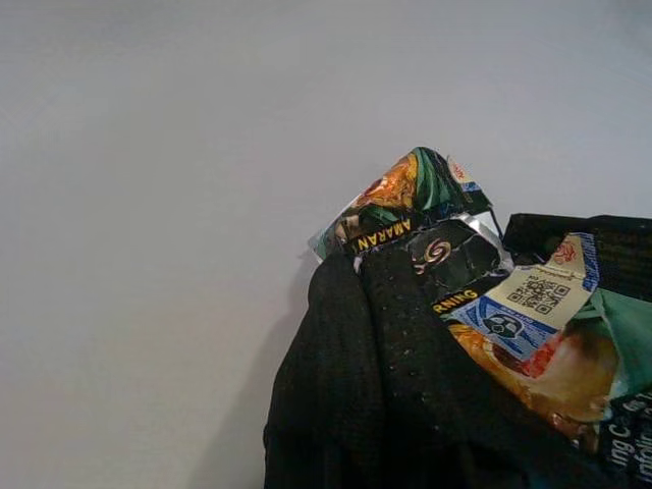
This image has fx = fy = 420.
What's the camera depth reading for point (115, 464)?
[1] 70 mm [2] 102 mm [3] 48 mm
2
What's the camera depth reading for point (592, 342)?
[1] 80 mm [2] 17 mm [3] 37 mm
1
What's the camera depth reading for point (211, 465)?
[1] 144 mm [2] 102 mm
2
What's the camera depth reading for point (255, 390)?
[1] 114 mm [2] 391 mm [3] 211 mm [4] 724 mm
1
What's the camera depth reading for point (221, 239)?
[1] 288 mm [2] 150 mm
2
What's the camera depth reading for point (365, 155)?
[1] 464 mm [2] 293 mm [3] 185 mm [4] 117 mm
3
